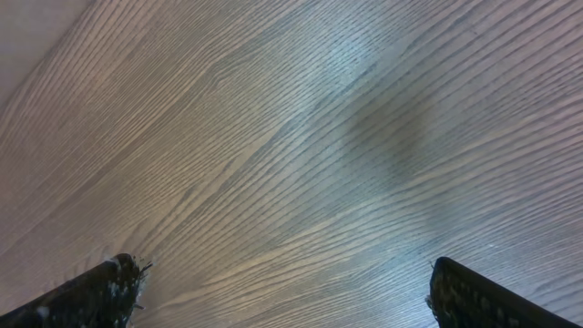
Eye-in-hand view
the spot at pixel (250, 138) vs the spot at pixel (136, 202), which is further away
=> The spot at pixel (136, 202)
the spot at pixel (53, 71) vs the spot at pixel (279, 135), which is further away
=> The spot at pixel (53, 71)
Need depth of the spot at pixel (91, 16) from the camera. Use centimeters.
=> 36.0 cm
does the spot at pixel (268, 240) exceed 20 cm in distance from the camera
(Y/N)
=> Y
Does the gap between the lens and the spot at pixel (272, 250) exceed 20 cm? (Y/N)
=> Y
